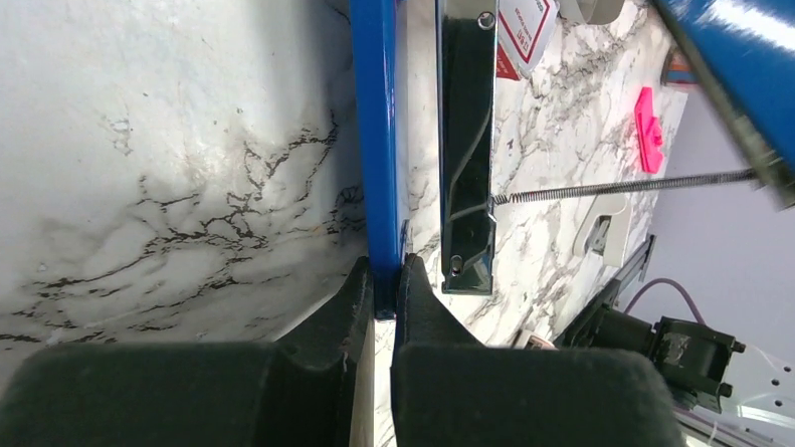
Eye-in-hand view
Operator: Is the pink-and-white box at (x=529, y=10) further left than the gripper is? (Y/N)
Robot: N
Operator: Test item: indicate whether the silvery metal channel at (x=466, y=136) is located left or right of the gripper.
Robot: right
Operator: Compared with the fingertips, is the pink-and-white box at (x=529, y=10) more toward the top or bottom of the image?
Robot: top
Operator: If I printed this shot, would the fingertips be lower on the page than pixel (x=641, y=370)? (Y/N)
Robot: N
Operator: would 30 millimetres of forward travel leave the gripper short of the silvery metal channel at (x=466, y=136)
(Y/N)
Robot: N
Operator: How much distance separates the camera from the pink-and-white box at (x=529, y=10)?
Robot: approximately 165 millimetres
